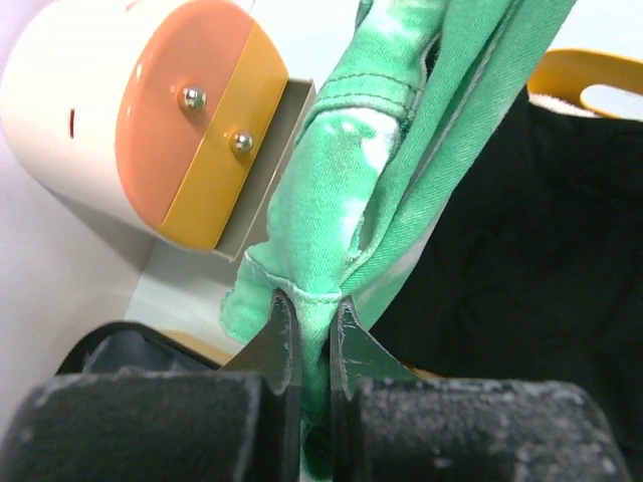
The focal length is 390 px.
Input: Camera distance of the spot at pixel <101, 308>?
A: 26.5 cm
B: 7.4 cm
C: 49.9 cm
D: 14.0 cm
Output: C
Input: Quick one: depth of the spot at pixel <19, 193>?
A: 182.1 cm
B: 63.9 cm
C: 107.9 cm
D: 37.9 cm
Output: D
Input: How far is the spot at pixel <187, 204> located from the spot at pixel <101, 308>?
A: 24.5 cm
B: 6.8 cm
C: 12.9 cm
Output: A
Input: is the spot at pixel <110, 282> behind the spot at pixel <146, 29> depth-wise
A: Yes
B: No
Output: A
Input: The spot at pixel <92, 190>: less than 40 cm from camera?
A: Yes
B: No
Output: A
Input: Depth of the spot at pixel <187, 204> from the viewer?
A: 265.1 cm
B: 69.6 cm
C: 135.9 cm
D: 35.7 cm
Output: D
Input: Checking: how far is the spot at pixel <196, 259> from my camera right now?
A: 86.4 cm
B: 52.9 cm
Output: B
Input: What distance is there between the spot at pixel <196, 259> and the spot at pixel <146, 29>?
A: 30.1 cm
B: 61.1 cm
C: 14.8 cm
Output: A
